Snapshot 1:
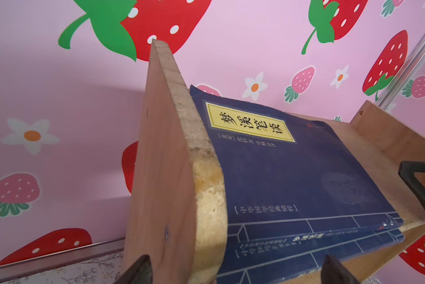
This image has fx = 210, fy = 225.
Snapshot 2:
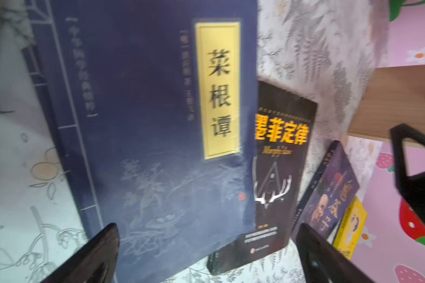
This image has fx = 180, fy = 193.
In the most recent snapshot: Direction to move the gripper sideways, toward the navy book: left.
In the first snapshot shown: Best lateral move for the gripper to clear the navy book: left.
